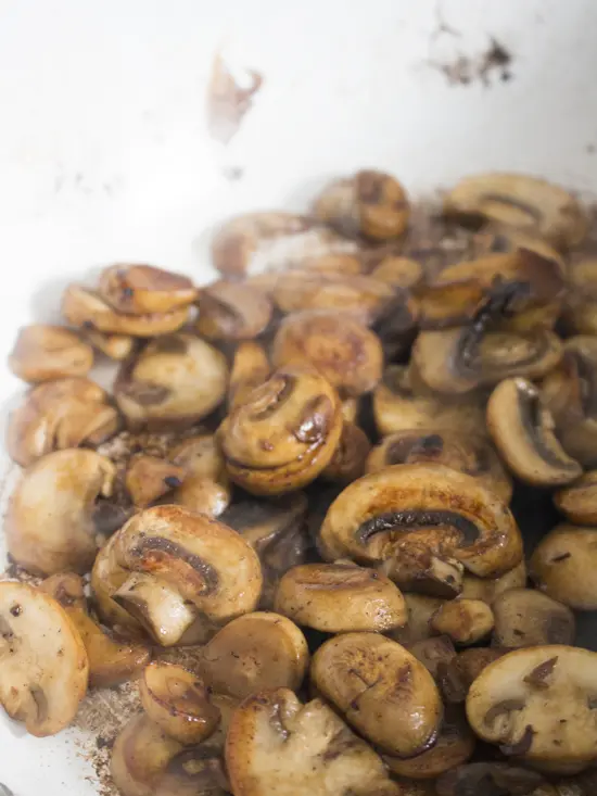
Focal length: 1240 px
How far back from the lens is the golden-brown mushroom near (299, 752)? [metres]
It's roughly 0.22 m from the lens.
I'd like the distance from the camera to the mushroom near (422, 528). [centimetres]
25 cm.
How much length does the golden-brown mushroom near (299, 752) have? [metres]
around 0.03 m
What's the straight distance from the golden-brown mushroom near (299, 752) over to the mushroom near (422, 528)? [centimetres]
5 cm or so.
